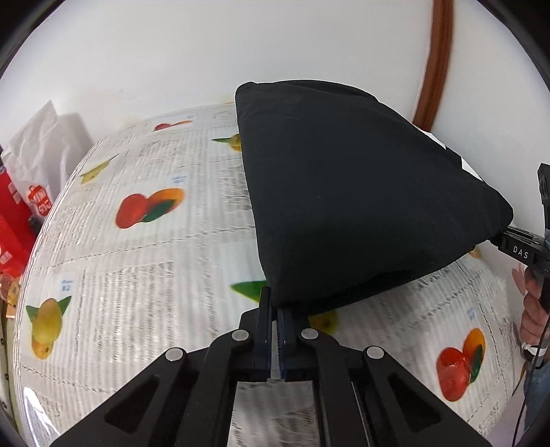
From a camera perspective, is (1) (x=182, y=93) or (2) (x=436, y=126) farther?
(2) (x=436, y=126)

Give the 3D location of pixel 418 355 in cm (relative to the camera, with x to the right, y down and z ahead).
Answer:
(10.5, 8.3, 10.6)

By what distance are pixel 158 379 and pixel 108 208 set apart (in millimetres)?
214

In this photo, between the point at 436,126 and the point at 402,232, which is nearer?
the point at 402,232

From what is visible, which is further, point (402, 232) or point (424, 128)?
point (424, 128)

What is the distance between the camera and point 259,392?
9.7 centimetres

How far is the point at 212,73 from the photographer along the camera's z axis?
1.110 feet

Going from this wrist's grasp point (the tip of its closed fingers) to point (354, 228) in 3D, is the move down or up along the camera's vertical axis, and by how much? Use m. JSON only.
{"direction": "up", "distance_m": 0.040}

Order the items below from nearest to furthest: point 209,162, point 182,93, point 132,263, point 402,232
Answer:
point 402,232
point 132,263
point 209,162
point 182,93

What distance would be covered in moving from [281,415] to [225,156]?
26.6cm

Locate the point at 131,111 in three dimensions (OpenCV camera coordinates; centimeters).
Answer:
(-32.0, -29.2, 33.6)

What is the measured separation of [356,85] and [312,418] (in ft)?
2.11

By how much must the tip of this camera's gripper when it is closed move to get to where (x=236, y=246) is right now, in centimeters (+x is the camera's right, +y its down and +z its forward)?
(-2.7, -2.9, 3.1)

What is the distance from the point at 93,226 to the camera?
16.8 cm

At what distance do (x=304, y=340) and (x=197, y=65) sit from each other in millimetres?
503

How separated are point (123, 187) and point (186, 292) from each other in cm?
17.4

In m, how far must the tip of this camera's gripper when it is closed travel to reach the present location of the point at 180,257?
0.08

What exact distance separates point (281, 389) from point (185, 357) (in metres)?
0.07

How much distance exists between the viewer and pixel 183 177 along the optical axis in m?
0.22

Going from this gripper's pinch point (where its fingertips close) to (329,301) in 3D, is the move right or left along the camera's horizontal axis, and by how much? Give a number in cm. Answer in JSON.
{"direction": "right", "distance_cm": 3.6}

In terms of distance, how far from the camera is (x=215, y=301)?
0.13m

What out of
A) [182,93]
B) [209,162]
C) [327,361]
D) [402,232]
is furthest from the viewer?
[182,93]

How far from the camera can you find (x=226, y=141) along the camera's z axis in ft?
0.90

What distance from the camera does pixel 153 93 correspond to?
0.33 m

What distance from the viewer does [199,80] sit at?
1.123ft

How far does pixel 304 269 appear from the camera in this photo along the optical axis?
9.1 cm

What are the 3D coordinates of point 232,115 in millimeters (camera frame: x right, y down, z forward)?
(-74, -235, 347)
